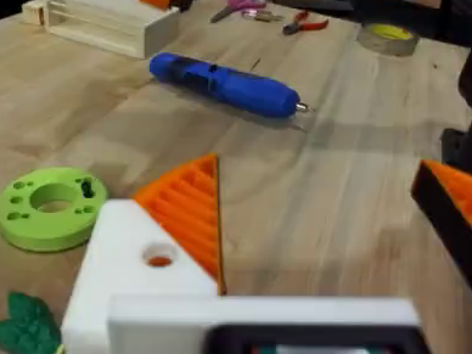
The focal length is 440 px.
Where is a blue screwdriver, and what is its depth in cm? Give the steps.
Location: (254, 93)
Edges: (150, 64), (309, 109)
Apparent size = sqrt((309 - 150)**2 + (109 - 64)**2) = 165 px
Physical size ~ 21.9 cm
Distance = focal length * physical size / apparent size = 440 * 21.9 / 165 = 58.4 cm
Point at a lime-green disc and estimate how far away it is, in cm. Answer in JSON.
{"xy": [51, 201], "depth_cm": 39.0}
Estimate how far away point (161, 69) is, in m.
0.592
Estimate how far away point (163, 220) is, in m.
0.158
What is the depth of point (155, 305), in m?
0.105
